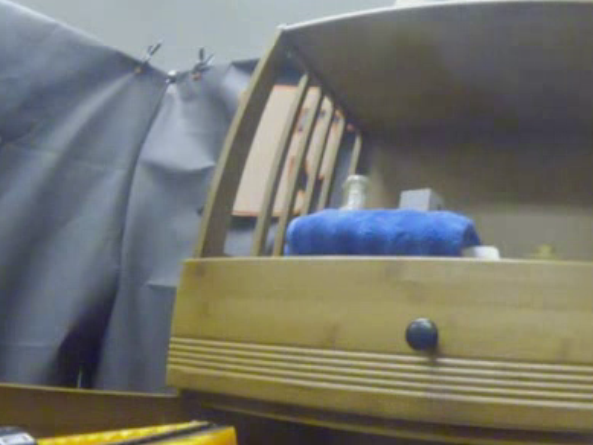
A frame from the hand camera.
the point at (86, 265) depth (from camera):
127.0 centimeters.
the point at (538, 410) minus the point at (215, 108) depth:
-124.8 centimeters.
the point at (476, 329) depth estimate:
37.3 centimeters.
